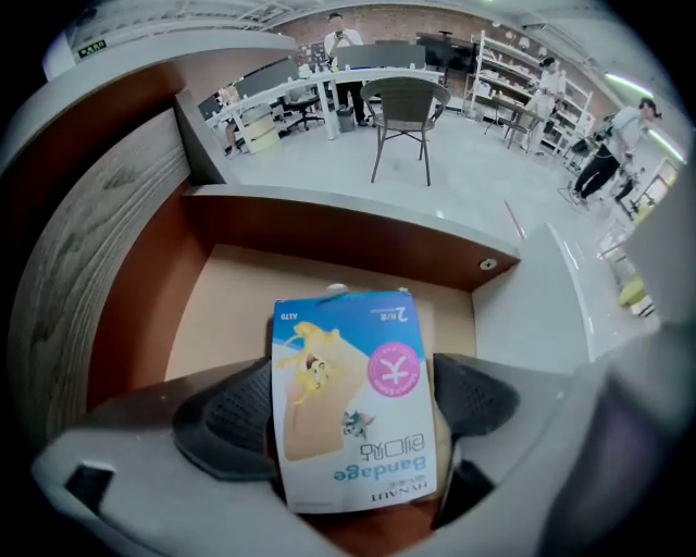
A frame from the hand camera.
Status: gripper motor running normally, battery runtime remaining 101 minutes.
- the depth at the point at (x=336, y=412)?
- 2.5 in
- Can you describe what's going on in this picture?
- A gripper is holding a small, colorful box over an open drawer. Behind it is a bright, white-floored workspace with desks, monitors, chairs and shelves. Several people are standing around the room.
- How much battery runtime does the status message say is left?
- 101 minutes
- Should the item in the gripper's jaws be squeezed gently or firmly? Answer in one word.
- Gently
- In the actual world, the open desk drawer at (x=325, y=235) is how far from the point at (x=430, y=327)?
- 4.2 in
- Which of these is closer to the viewer: the open desk drawer at (x=325, y=235) or the point at (x=363, y=209)?
- the point at (x=363, y=209)
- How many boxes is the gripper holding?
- Just one
